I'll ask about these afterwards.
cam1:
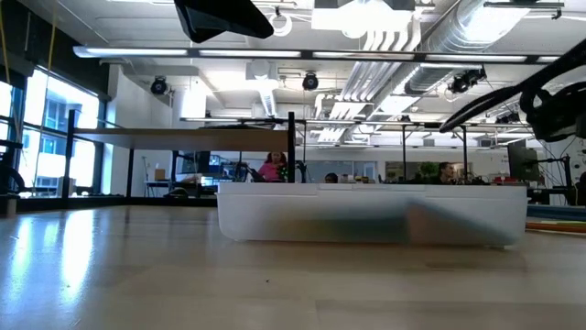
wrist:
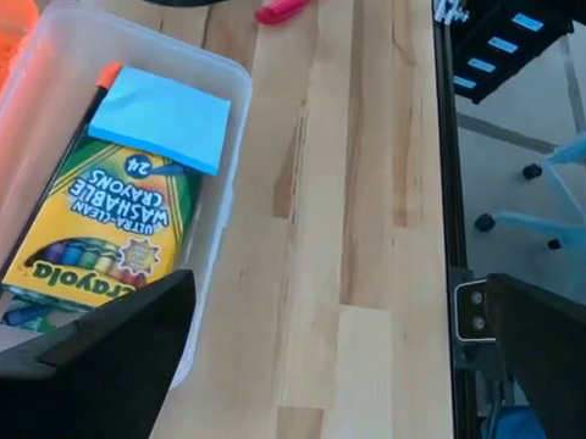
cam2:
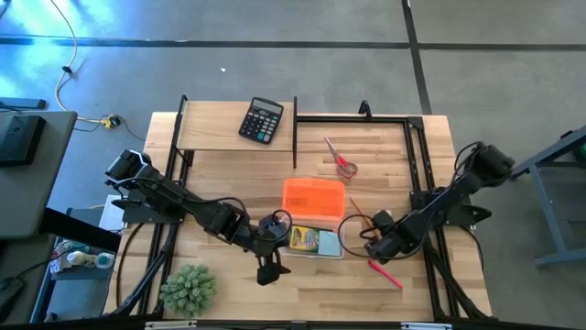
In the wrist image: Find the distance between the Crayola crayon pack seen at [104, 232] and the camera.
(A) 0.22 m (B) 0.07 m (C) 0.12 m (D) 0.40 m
A
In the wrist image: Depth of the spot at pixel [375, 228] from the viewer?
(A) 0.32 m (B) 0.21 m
A
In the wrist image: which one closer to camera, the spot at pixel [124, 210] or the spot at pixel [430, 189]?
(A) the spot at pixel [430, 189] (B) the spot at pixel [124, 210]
B
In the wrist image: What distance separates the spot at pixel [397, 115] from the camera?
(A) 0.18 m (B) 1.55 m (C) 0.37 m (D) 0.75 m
C
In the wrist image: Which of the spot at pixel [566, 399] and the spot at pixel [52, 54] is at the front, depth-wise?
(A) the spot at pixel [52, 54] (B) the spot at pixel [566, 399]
B
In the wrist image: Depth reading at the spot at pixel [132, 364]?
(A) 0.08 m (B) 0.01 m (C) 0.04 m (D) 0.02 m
A
